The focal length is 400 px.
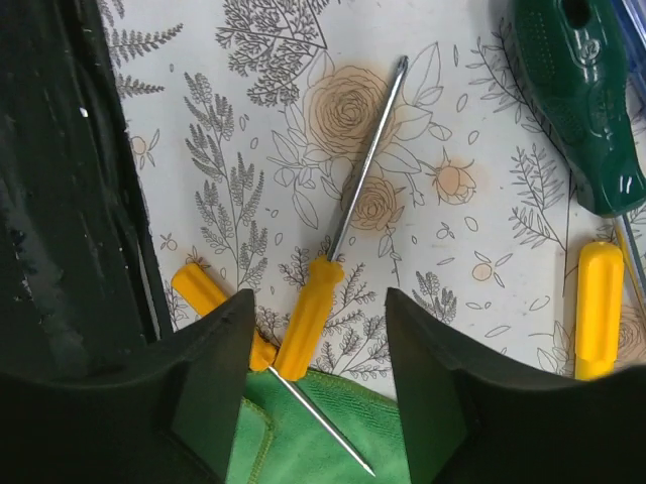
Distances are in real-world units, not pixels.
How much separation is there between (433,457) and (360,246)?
138 mm

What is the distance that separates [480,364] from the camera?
7.8 cm

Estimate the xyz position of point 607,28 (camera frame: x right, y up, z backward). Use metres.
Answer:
(0.102, 0.078, -0.141)

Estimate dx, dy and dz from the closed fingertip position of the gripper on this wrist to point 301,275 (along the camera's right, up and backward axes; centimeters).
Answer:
(-1.1, 0.3, -7.4)

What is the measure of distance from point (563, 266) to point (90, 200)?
261mm

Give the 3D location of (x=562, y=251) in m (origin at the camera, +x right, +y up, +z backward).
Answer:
(0.125, -0.003, -0.206)

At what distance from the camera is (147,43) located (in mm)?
197

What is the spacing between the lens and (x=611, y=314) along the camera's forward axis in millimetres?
192

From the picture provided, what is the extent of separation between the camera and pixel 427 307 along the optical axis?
22.1 cm

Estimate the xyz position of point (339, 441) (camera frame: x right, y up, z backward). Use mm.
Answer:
(10, -116, -235)

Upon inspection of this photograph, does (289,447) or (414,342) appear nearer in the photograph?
(414,342)

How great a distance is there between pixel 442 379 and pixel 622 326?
0.19 metres

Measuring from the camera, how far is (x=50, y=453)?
4.4 cm

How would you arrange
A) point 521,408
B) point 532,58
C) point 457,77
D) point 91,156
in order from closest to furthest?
point 521,408
point 532,58
point 457,77
point 91,156

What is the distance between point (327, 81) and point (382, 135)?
38 mm

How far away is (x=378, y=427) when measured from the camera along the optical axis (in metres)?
0.23

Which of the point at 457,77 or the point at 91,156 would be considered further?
the point at 91,156

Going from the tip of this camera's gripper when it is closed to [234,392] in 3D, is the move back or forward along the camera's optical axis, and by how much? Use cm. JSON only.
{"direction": "back", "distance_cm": 3.3}

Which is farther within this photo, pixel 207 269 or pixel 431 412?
pixel 207 269

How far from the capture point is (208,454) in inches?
3.59

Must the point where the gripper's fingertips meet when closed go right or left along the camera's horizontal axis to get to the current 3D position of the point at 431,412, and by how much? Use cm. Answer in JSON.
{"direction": "right", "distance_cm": 2.5}

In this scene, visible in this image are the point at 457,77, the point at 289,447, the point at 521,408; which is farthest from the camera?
the point at 289,447

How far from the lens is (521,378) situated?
0.218 feet

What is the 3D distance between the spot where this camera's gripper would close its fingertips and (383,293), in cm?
8.1

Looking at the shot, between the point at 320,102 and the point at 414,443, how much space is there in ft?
0.52

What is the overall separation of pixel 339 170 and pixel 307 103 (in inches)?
1.47

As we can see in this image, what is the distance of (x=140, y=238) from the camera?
0.743 ft
